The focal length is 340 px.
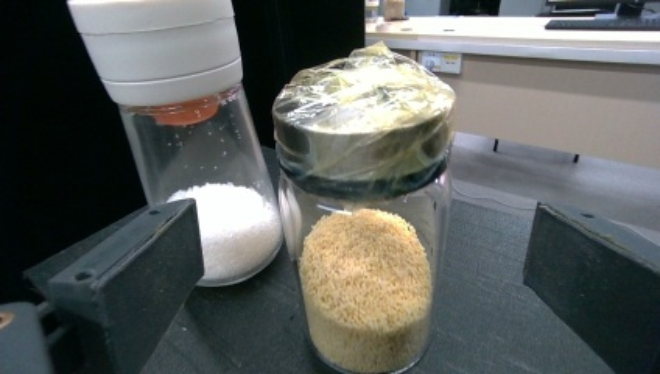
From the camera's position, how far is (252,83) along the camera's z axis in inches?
50.06

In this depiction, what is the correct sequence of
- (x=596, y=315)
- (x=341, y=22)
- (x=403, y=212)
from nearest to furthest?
(x=596, y=315), (x=403, y=212), (x=341, y=22)

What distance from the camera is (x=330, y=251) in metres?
0.108

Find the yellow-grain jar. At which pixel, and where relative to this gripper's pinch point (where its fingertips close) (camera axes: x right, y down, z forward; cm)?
(363,234), offset (0.1, 0.6, -1.2)

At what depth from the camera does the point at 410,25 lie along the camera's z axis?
5.637ft

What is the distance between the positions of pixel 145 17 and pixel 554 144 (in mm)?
1568

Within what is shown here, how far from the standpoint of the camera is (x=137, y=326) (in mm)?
66

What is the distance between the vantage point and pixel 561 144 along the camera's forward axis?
1.326 metres

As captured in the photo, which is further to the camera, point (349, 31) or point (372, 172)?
point (349, 31)

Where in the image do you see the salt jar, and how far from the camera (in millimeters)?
[195,147], 143 millimeters

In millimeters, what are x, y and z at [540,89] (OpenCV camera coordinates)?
(816, -378, 1288)

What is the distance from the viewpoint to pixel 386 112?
3.40 inches

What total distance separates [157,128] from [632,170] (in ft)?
7.818

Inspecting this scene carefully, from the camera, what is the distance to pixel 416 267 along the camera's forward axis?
113 millimetres

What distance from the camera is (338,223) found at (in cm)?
10.0

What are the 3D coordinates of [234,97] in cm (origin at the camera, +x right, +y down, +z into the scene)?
(-4.1, -4.0, 14.8)

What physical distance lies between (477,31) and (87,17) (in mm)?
1622

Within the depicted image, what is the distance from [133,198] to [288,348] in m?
1.188

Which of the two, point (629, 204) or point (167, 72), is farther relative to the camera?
point (629, 204)
